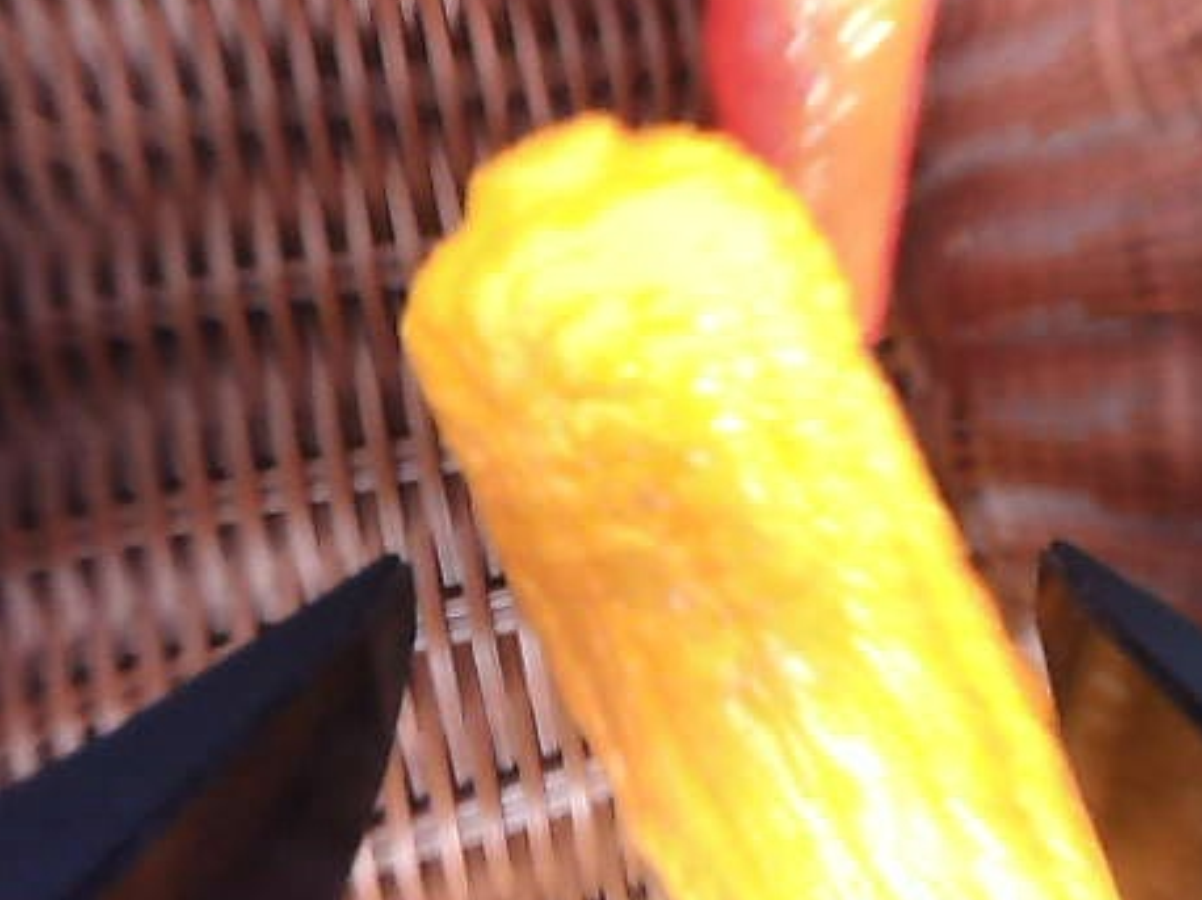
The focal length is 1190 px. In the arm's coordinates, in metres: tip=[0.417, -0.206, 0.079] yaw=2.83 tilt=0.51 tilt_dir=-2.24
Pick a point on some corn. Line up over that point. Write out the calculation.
Corn: at (736, 583)
Spot straight below the gripper: (740, 581)
Gap right in the image ≈ -0.003 m
Gap up in the image ≈ 0.001 m
Image right, in the arm's axes = (cos(yaw), sin(yaw)) = (cos(2.83), sin(2.83)) = (-0.952, 0.307)
Image up, in the arm's axes = (-sin(yaw), cos(yaw)) = (-0.307, -0.952)
Move = gap right * image right + gap up * image up = -0.003 * (-0.952, 0.307) + 0.001 * (-0.307, -0.952) = (0.003, -0.002) m
Target = tip + move = (0.417, -0.206) + (0.003, -0.002) = (0.420, -0.208) m
Distance to move = sqrt(0.003^2 + (-0.002)^2) = 0.004 m
Already lined up (within 0.02 m)? 0.004 < 0.02, so yes
